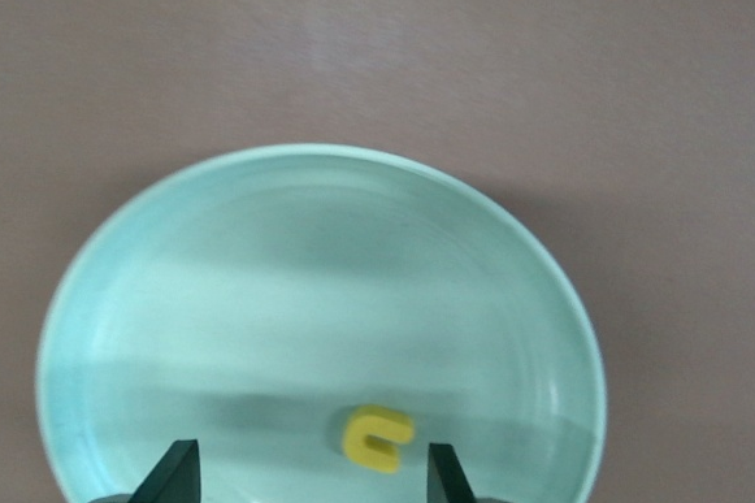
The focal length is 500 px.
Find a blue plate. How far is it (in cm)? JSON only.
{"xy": [285, 286], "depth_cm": 18.6}
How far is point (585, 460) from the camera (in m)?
0.17
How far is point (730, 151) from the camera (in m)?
0.17
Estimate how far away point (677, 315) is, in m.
0.18
